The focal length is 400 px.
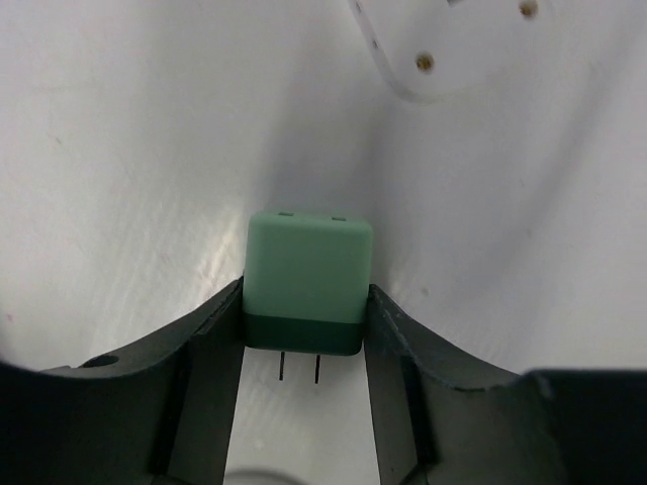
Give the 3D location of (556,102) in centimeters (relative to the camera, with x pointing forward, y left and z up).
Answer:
(14.2, -8.5, 5.2)

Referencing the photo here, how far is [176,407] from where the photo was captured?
0.241 feet

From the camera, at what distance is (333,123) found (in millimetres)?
142

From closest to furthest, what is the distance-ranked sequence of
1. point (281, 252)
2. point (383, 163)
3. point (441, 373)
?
point (441, 373) < point (281, 252) < point (383, 163)

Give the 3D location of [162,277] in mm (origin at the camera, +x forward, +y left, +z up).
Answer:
(151, 61, -12)

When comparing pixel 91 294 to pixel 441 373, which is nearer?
pixel 441 373

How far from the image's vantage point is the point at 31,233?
148 mm

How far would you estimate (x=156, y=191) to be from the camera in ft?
0.477

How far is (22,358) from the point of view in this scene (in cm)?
15.6

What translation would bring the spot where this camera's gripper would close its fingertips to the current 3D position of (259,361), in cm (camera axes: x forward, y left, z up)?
(0.8, 1.9, -2.9)

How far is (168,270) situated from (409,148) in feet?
0.333

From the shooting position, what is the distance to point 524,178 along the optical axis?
0.146m

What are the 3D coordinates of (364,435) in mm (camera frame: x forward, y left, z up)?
(164, -18, -79)

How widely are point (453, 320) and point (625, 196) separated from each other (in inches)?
3.14

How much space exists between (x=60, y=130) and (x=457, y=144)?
14.4 cm

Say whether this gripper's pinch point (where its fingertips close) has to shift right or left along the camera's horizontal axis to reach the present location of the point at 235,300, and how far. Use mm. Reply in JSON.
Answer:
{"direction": "left", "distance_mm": 21}

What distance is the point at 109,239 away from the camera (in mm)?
148

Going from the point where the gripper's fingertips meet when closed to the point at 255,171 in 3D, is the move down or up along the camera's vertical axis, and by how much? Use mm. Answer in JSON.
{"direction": "up", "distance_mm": 45}

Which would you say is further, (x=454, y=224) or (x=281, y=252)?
(x=454, y=224)

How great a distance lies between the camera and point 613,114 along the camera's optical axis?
0.469 ft

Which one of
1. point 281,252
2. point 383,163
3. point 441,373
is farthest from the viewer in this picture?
point 383,163

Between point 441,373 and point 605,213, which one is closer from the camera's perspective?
point 441,373

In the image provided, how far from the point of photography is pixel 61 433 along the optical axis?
46mm

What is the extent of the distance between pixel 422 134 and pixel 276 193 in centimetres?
5.7

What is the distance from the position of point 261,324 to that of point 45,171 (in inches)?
3.89

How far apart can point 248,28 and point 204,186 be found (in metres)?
0.057

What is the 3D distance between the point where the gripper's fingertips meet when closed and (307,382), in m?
0.039
